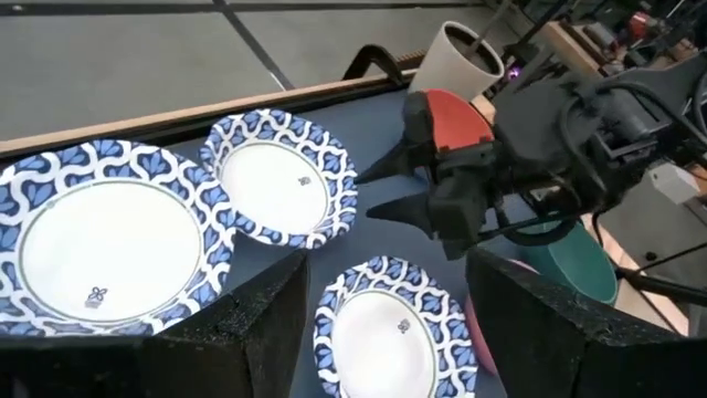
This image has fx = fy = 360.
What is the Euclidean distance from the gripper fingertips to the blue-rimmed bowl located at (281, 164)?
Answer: 0.372 m
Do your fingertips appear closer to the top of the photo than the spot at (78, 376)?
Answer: yes
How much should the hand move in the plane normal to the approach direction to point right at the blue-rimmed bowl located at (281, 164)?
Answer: left by 0.109 m, down by 0.056 m
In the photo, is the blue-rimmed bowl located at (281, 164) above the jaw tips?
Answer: yes
